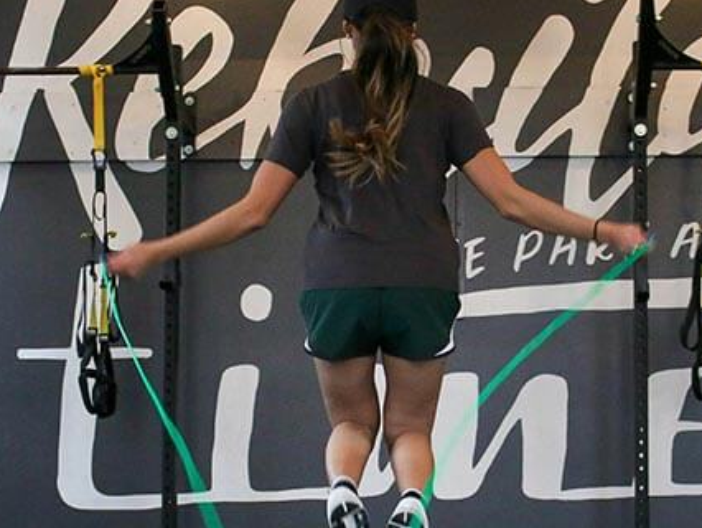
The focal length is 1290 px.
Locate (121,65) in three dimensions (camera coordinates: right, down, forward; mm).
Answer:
(-843, -727, 4868)

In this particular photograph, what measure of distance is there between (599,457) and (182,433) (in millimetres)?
1670

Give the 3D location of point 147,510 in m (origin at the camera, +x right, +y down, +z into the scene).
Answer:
(-0.82, 0.99, 5.18)

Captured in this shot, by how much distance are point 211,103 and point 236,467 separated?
1474mm

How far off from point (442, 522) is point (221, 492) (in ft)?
2.93

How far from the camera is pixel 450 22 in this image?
5292 mm

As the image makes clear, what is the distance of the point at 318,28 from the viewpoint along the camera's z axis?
532 cm

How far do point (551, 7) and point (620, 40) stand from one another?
0.31 metres

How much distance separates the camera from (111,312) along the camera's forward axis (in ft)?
16.1

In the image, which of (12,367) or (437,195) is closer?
(437,195)

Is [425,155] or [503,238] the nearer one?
[425,155]

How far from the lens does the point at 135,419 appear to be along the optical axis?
5.23 metres

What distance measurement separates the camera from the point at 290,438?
5168 millimetres

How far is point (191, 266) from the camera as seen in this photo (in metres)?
5.30

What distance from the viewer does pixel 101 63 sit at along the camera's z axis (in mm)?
5439

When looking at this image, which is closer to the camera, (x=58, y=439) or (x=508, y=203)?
(x=508, y=203)

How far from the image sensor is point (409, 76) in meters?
2.86

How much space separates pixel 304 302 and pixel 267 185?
27 cm

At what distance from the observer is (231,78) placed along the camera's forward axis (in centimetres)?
532

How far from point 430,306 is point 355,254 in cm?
20

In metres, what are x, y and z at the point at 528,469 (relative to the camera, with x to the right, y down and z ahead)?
(0.71, 0.82, 5.07)
